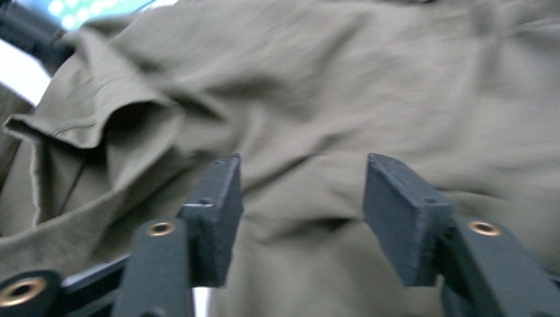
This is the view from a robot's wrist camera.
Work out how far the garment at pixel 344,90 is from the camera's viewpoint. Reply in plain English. Looks like 21.9 cm.
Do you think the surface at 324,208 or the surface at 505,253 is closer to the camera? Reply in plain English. Should be the surface at 505,253.
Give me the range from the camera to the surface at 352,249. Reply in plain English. Approximately 15.7 cm.
